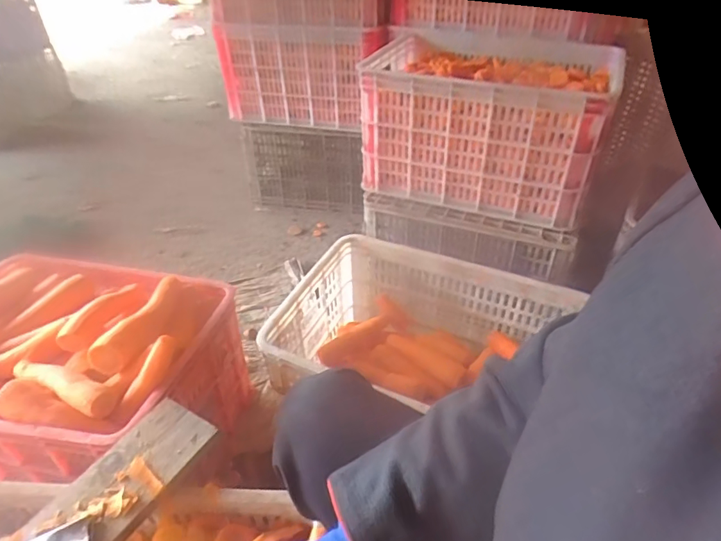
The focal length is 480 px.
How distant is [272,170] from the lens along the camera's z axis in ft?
5.439

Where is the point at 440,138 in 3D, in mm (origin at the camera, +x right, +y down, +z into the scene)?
(164, -271, 983)

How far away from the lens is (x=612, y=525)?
20.5cm

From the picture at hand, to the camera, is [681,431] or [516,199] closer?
[681,431]

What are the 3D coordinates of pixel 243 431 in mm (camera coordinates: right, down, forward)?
(-243, 333, 990)

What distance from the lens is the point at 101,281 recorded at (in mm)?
960

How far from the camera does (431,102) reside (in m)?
0.939

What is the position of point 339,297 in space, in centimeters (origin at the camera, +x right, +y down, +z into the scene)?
(-4.7, 5.8, 104.8)

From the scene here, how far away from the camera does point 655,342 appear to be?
21.3 cm

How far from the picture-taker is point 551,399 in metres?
0.258

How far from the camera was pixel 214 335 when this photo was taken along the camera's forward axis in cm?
81.9

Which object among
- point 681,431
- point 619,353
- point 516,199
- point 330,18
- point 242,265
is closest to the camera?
point 681,431

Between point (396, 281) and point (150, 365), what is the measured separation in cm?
51.5

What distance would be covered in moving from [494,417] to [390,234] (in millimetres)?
805

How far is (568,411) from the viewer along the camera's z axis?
0.242 m

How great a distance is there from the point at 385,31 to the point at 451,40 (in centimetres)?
21.7

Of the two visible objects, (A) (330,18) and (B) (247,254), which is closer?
(A) (330,18)

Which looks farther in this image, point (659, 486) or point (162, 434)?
point (162, 434)

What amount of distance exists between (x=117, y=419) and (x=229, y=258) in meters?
0.830

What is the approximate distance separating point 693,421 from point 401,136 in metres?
0.897

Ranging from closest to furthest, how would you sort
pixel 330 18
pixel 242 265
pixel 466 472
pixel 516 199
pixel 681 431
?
pixel 681 431 → pixel 466 472 → pixel 516 199 → pixel 330 18 → pixel 242 265

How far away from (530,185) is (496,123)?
149 millimetres

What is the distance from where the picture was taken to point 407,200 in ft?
3.570
